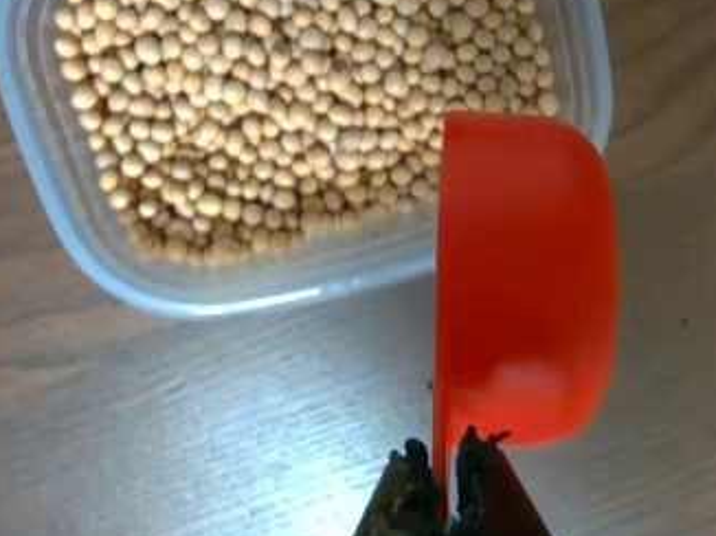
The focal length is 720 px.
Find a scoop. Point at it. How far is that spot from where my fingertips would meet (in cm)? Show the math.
Where the fingertips would meet: pixel (424, 515), depth ≈ 9.5 cm
Scoop: pixel (528, 236), depth ≈ 10.6 cm
Forward = object depth − fingertip depth = 10.6 − 9.5 = 1.1 cm
Right of the fingertips ≈ 1.5 cm
Down from the fingertips ≈ -3.7 cm
Distance = √(forward² + right² + down²) = √(1.1² + 1.5² + (-3.7)²) = 4.1 cm
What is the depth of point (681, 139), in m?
0.286
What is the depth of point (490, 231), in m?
0.105
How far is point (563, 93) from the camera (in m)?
0.213
